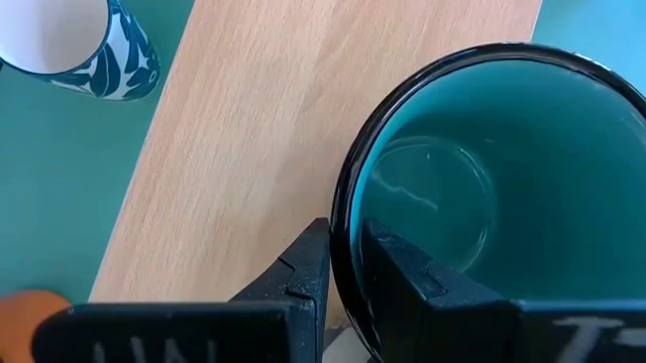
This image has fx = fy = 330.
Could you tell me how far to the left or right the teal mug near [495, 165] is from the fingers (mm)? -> right by 72
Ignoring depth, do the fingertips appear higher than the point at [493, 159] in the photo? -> no
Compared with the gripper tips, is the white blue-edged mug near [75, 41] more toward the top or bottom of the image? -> top
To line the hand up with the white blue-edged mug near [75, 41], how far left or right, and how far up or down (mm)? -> left by 178; up by 67
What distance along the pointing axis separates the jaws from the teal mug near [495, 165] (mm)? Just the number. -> 52
